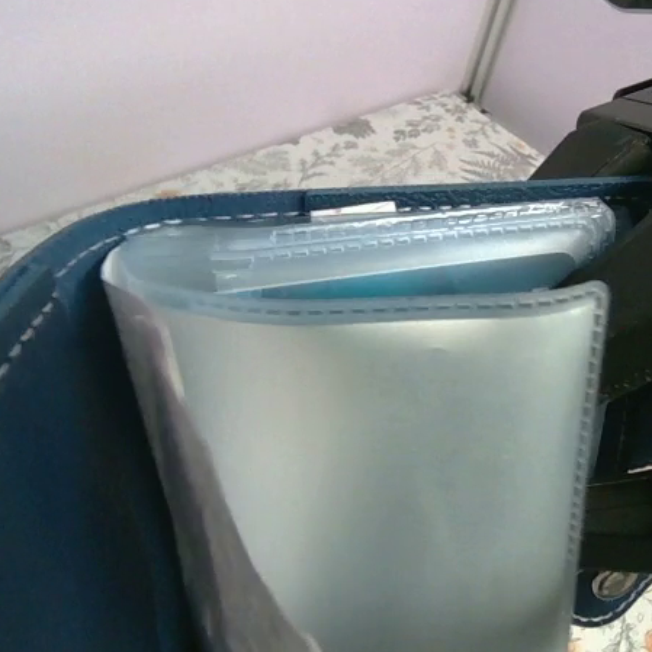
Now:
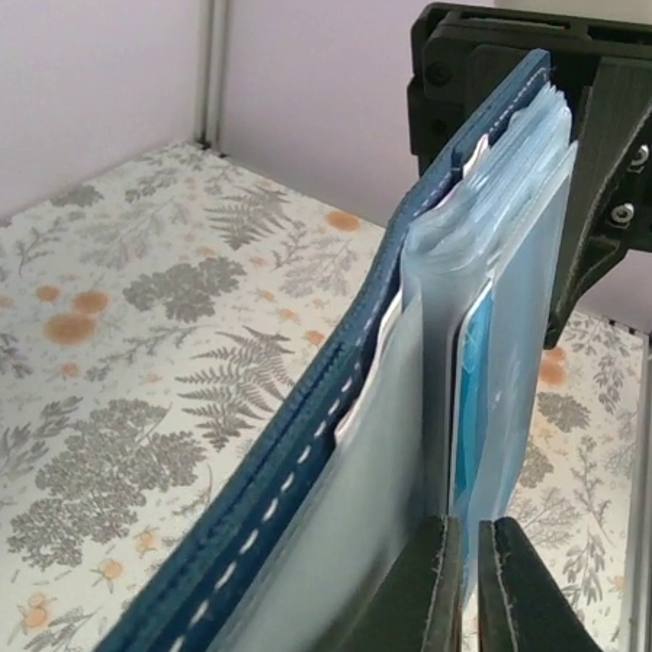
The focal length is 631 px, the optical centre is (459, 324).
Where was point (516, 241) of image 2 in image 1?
moved
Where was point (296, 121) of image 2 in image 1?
[562, 88]
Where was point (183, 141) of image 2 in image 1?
[451, 92]
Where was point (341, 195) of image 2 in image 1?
hidden
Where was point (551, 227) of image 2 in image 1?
moved
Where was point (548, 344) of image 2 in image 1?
moved
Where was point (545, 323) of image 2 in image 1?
moved
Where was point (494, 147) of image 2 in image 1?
moved
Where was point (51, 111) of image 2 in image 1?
[353, 46]
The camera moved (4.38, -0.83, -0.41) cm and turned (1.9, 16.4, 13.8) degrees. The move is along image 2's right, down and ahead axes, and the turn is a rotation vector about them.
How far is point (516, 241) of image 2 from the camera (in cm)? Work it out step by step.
Same point in image 1: it moved, so can't triangulate
Depth ≈ 10.0 cm
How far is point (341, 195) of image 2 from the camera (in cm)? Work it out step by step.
Same point in image 1: hidden, so can't triangulate
Depth ≈ 92.9 cm
